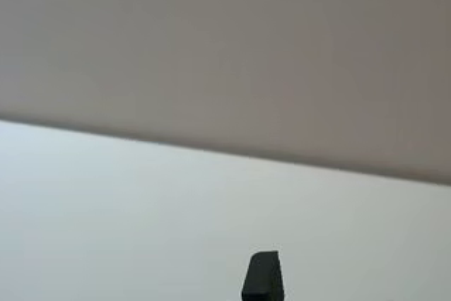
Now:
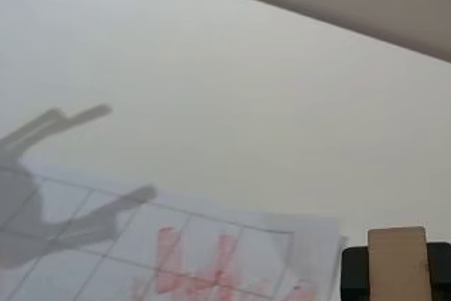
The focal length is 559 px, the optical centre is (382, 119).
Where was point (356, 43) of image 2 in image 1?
[234, 164]
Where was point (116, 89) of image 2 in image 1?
out of view
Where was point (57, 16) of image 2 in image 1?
out of view
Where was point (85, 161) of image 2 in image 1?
out of view
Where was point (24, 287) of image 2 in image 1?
out of view
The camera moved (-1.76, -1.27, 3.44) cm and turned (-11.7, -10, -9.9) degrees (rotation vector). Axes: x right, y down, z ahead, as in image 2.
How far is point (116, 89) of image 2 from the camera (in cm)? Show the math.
In image 1: out of view, so can't triangulate
Estimated depth: about 39.3 cm
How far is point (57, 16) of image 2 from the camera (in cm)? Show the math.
In image 1: out of view, so can't triangulate
Estimated depth: about 44.6 cm
